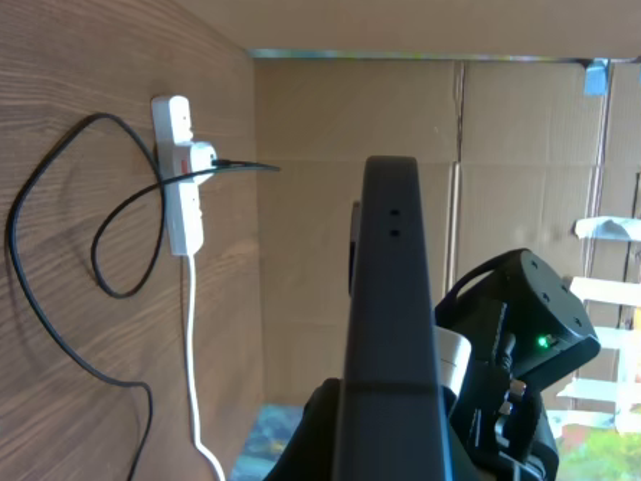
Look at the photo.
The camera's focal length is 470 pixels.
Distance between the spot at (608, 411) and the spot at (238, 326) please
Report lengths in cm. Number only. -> 91.0
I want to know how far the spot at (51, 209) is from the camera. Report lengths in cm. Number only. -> 41.9
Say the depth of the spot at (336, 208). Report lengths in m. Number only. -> 1.058
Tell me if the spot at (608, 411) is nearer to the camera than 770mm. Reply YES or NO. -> NO.
